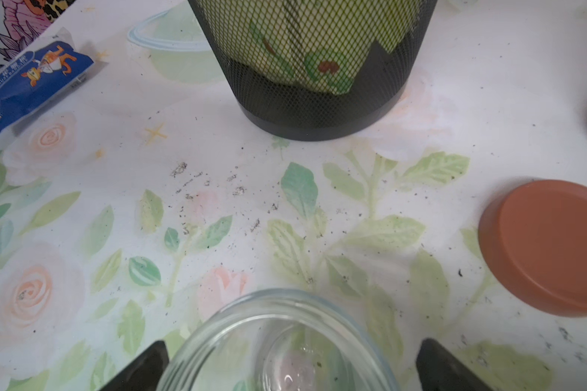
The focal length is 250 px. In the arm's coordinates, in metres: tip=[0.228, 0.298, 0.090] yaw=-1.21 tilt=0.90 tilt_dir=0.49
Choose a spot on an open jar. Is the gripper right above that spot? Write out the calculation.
Open jar: at (274, 373)
Where the gripper would land: (313, 342)
Offset right in the picture ≈ -0.025 m
Offset up in the picture ≈ -0.017 m
Picture right, in the arm's axes = (cos(yaw), sin(yaw)) = (cos(-1.21), sin(-1.21)) = (0.353, -0.936)
Picture up, in the arm's axes = (-sin(yaw), cos(yaw)) = (0.936, 0.353)
Move = offset right * picture right + offset up * picture up = -0.025 * (0.353, -0.936) + (-0.017) * (0.936, 0.353) = (-0.025, 0.017) m
Target = tip + move = (0.228, 0.298) + (-0.025, 0.017) = (0.203, 0.315) m
Length of the move = sqrt((-0.025)^2 + 0.017^2) = 0.030 m
Lined up (within 0.02 m)? 0.030 >= 0.02, so no
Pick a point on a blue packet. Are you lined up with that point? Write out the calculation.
Blue packet: at (30, 84)
Where the gripper would land: (313, 342)
Offset right in the picture ≈ -0.320 m
Offset up in the picture ≈ 0.247 m
Picture right, in the arm's axes = (cos(yaw), sin(yaw)) = (cos(-1.21), sin(-1.21)) = (0.353, -0.936)
Picture up, in the arm's axes = (-sin(yaw), cos(yaw)) = (0.936, 0.353)
Move = offset right * picture right + offset up * picture up = -0.320 * (0.353, -0.936) + 0.247 * (0.936, 0.353) = (0.118, 0.387) m
Target = tip + move = (0.228, 0.298) + (0.118, 0.387) = (0.346, 0.685) m
Length of the move = sqrt(0.118^2 + 0.387^2) = 0.405 m
Lined up (within 0.02 m)? 0.405 >= 0.02, so no
